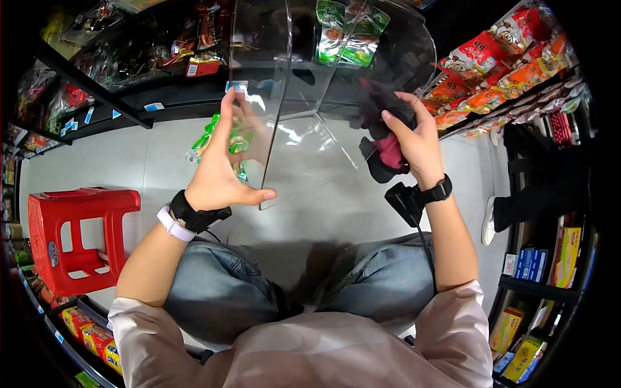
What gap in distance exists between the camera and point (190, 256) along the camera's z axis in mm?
273

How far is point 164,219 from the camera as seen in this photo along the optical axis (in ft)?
0.656

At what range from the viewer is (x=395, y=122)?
0.764 ft

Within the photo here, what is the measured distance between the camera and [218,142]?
22.1cm

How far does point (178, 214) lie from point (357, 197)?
1.801 feet

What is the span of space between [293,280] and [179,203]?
531 millimetres

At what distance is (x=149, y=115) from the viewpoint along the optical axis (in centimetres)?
54.9

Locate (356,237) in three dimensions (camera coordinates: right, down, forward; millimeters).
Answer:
(192, 184, 636)

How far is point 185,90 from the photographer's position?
468 mm

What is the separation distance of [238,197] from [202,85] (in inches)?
17.27

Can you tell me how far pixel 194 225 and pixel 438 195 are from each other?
322mm

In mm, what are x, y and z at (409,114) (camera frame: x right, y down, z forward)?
(145, -91, 222)

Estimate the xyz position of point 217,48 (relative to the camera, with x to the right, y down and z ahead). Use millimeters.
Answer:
(-202, -330, 372)

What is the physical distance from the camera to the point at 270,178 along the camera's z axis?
66.7 cm

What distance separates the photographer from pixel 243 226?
62.5 centimetres

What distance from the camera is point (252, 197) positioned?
214mm
